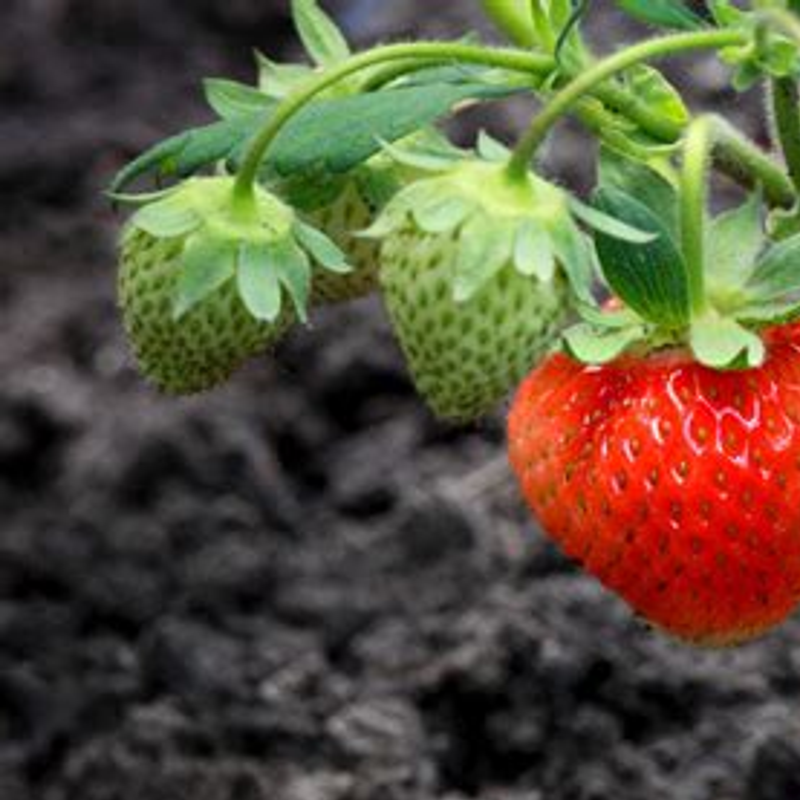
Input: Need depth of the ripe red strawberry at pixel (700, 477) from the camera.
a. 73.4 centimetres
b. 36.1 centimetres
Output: b
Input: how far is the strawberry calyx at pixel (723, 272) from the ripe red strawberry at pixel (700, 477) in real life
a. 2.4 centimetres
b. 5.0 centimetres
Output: a
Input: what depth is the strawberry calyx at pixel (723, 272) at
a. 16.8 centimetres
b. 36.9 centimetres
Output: b
